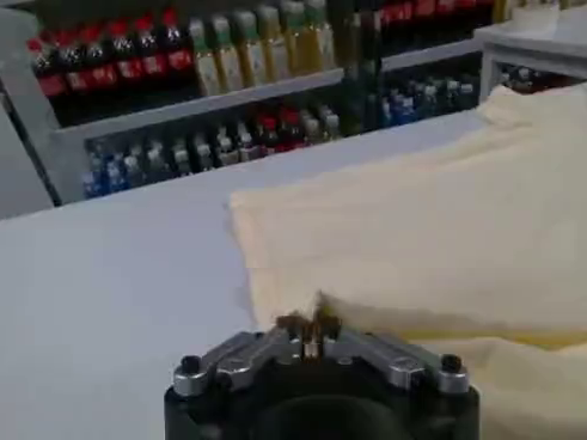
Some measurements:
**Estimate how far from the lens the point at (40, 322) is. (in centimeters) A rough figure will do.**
30cm

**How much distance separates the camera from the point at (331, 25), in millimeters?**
1187mm

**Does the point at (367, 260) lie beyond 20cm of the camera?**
yep

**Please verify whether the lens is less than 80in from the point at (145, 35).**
yep

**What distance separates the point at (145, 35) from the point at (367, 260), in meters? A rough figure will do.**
1.05m

